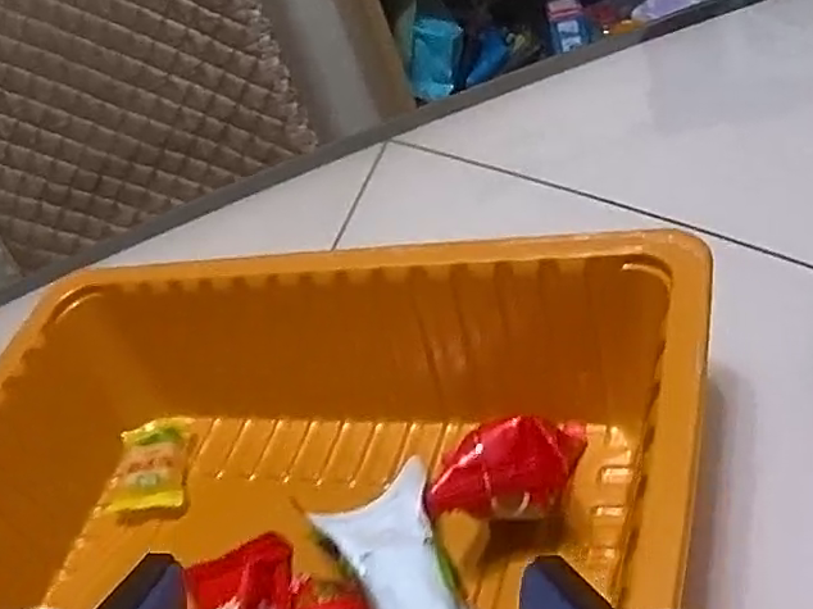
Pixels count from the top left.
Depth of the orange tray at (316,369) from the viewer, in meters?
0.373 m
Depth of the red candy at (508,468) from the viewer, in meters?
0.284 m
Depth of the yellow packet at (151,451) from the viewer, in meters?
0.388 m
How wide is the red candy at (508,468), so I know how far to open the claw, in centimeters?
4.0 cm
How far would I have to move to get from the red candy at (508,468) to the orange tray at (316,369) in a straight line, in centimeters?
11.2 cm
